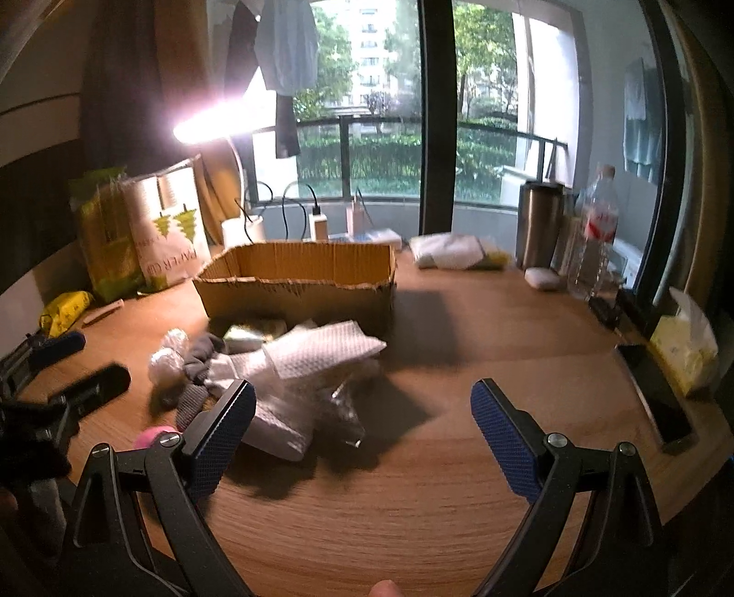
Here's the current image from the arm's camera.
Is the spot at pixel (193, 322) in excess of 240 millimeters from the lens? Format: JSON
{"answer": true}
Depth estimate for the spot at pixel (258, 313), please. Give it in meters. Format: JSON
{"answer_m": 0.341}
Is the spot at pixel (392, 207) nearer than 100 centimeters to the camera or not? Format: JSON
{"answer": true}
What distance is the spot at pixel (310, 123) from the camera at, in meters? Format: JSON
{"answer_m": 0.592}
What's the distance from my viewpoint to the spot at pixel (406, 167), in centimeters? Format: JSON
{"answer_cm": 63.3}
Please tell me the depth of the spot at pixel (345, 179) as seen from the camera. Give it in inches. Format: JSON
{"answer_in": 26.2}
